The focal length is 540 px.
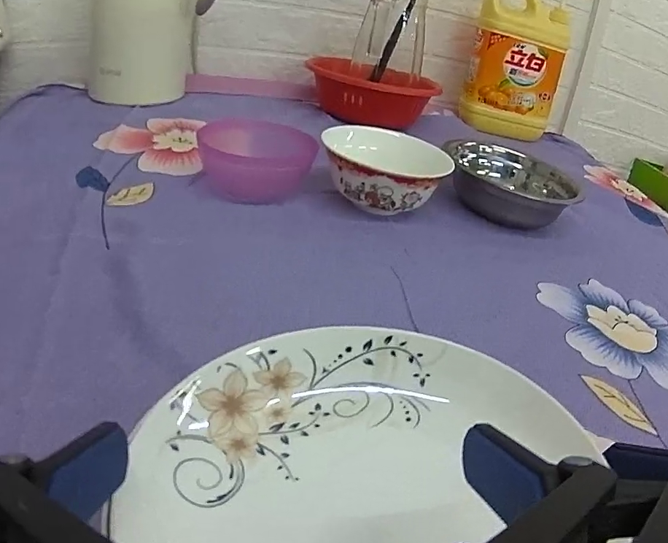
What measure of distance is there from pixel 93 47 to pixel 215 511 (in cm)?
61.2

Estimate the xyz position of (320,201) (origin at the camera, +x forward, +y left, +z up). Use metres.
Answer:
(0.452, 0.011, 0.059)

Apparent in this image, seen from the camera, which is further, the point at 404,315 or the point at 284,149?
the point at 284,149

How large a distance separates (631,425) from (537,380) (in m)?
0.066

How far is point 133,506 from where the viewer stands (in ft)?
0.529

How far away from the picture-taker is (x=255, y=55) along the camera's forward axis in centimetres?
75.9

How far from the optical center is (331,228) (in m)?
0.413

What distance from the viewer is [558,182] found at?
0.513 metres

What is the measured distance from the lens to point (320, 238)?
397 mm

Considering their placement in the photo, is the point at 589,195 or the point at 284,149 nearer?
the point at 284,149

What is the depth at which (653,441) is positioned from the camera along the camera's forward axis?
270mm

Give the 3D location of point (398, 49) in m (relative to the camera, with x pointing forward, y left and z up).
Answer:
(0.660, -0.085, 0.286)

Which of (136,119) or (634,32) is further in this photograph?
(634,32)

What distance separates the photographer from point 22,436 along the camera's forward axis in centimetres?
20.0

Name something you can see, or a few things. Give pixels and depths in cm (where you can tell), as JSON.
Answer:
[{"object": "red basket", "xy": [371, 89], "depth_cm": 63.4}, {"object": "yellow detergent bottle", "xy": [515, 67], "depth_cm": 73.6}, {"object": "cream thermos jug", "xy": [150, 9], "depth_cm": 56.7}, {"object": "steel bowl", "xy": [515, 181]}, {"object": "purple bowl", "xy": [257, 159]}]

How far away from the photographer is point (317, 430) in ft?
0.714

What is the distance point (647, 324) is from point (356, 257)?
0.797 feet

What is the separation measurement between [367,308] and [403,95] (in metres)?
0.402
